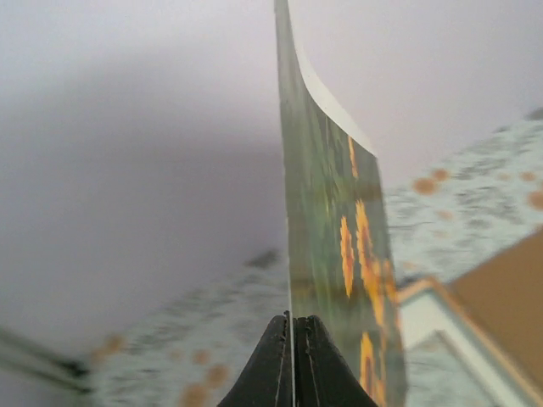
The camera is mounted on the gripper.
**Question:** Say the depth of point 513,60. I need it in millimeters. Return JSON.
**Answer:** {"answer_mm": 554}

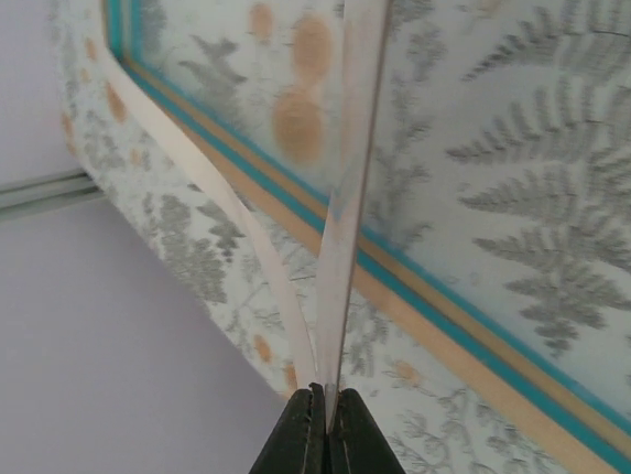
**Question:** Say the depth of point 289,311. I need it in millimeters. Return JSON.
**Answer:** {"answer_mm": 300}

